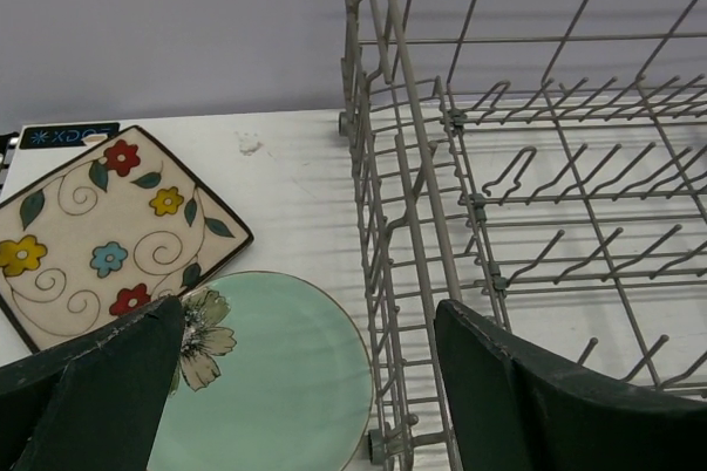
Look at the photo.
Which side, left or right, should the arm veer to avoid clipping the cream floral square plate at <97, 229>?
right
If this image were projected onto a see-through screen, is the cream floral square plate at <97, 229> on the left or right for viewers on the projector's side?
left
